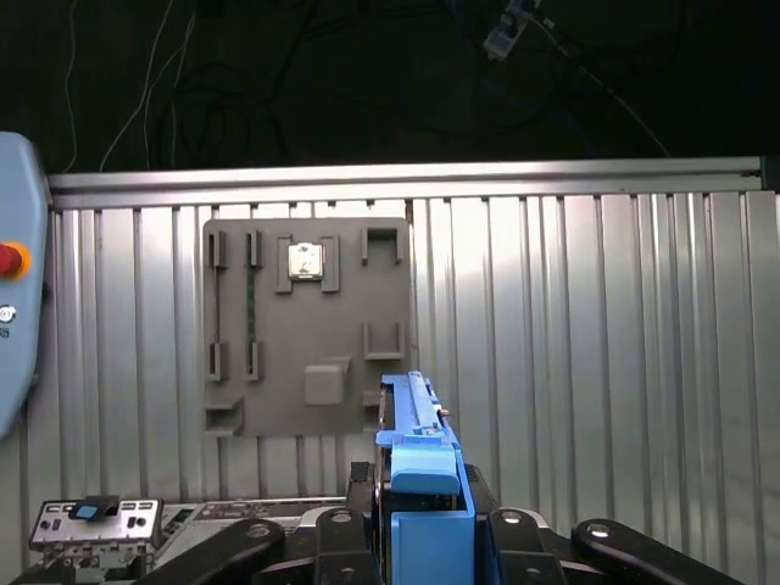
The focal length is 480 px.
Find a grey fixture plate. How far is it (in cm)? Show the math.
Pixel: (305, 323)
Edge pixels: (305, 218), (308, 435)
Apparent size = √((308 - 305)² + (435 - 218)²) = 217 px
Actual size ≈ 21.9 cm
Depth = focal length × actual size / apparent size = 480 × 21.9 / 217 = 48.4 cm
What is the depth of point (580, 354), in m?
0.506
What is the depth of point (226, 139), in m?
1.338
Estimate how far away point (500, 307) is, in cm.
50.4
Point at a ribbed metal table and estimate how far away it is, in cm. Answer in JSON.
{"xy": [584, 340], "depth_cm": 50.6}
